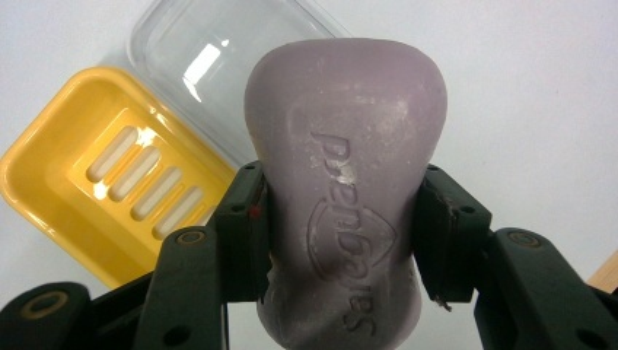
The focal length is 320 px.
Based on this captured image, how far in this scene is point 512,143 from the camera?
0.21m

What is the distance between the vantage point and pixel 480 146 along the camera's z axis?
20.5 centimetres

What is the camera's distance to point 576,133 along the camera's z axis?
20.6 cm

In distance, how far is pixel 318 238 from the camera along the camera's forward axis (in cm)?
8.1

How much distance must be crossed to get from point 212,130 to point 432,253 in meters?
0.16

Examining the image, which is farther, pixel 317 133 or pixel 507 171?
pixel 507 171

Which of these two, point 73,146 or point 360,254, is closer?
point 360,254

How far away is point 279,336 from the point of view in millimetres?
89

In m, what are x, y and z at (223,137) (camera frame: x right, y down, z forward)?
(-0.054, -0.024, 0.199)

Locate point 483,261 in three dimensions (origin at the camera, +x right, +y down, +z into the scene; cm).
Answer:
(4.1, 2.0, 7.3)

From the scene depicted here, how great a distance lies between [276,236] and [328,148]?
30mm

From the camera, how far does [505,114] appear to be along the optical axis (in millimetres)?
203

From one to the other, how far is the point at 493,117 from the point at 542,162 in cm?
4.6

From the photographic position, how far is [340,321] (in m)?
0.08

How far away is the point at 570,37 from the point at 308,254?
0.23 m

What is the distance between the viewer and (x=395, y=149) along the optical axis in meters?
0.08
